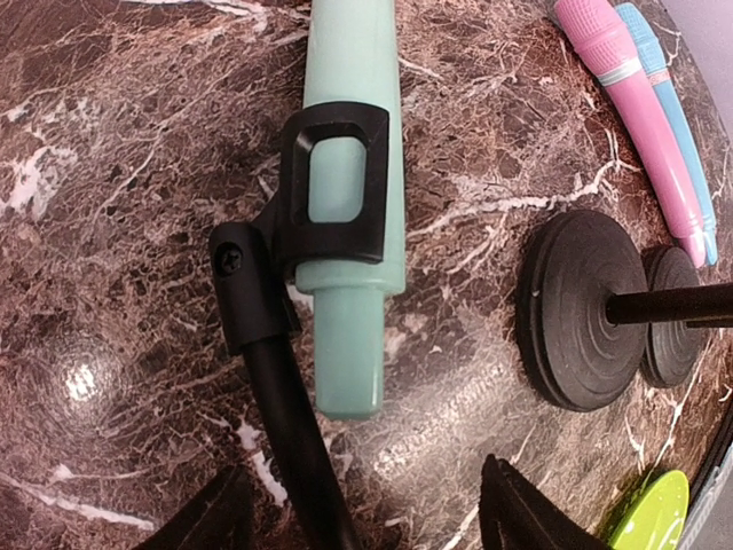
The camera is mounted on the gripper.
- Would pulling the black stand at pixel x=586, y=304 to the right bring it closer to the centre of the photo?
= no
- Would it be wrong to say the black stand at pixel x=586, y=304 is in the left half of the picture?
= yes
